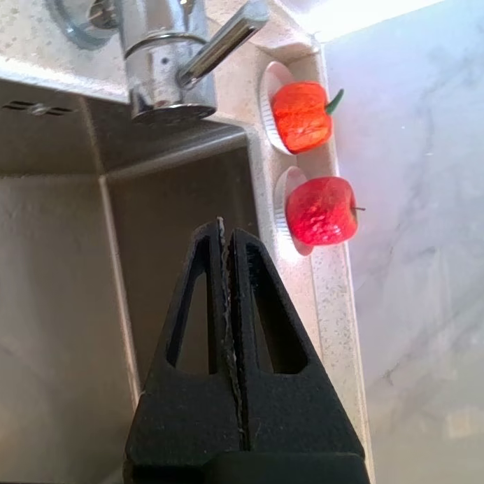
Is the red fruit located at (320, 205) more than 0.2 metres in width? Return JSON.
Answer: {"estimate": false}
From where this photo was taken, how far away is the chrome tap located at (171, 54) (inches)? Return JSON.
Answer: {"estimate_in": 9.1}
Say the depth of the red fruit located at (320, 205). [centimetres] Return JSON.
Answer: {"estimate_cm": 49.0}
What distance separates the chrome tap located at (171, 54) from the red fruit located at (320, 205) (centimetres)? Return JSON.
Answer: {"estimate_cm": 30.4}
